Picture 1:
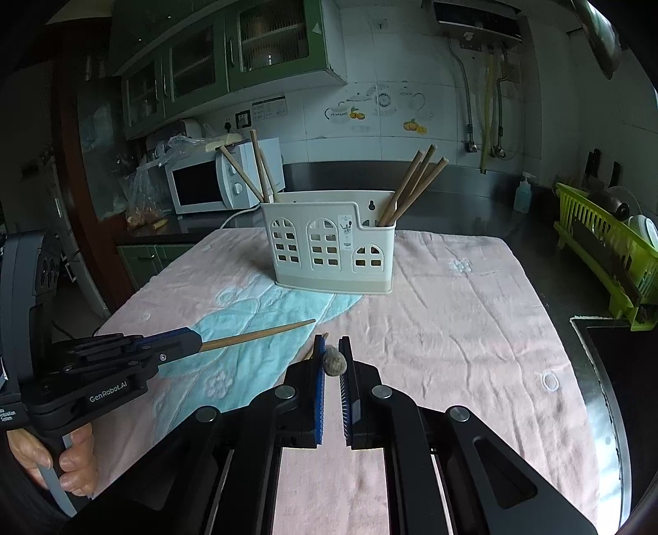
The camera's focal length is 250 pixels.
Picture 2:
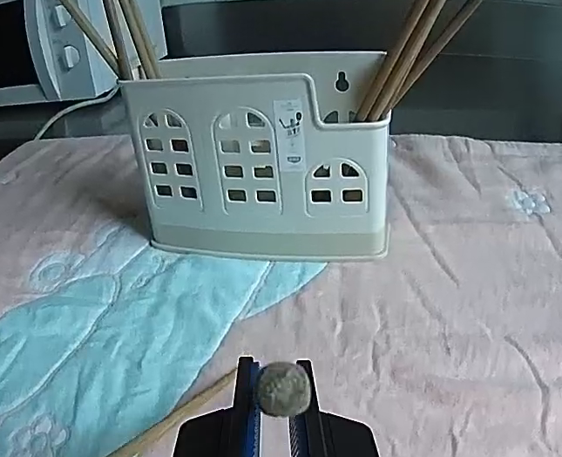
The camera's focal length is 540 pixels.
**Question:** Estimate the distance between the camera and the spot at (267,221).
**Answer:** 0.403 m

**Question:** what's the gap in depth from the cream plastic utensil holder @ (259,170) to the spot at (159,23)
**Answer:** 0.697 m

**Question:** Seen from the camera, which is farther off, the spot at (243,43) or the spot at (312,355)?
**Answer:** the spot at (243,43)

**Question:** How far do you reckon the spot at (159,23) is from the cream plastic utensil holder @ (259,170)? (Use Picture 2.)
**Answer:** 0.839 m

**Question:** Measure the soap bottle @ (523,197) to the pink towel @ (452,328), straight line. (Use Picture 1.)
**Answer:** 0.814 m

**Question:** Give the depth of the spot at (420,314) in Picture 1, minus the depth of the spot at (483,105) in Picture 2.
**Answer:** -0.412 m

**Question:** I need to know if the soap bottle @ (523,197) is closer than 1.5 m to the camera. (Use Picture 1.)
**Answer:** yes

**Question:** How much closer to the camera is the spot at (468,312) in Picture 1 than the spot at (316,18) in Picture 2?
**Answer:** 0.755 m

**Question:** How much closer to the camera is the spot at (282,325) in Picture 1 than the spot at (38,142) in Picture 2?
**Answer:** 0.372 m

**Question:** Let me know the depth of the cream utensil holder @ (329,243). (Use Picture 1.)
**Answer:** 0.355 m

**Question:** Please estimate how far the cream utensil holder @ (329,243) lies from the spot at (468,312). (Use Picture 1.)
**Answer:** 0.227 m

